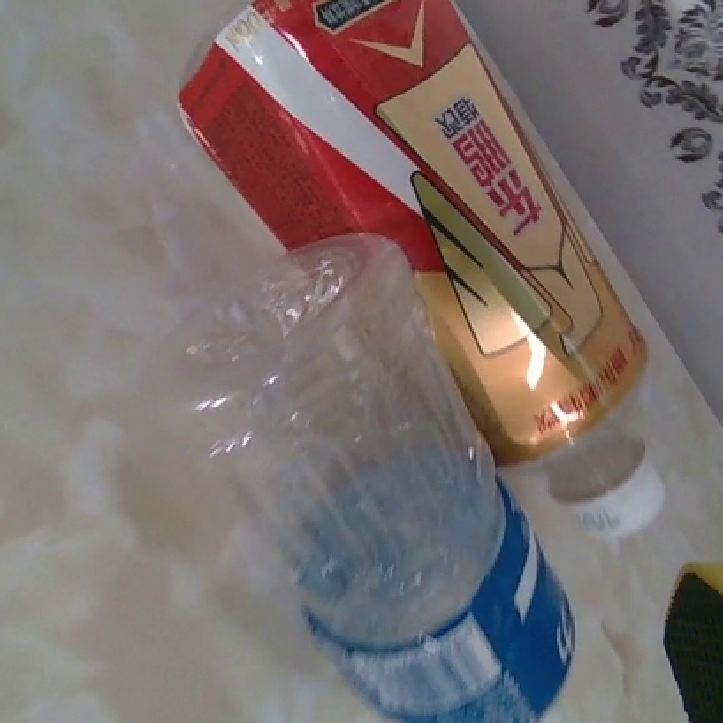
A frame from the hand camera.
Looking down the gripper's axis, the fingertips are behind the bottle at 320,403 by 5.5 centimetres.
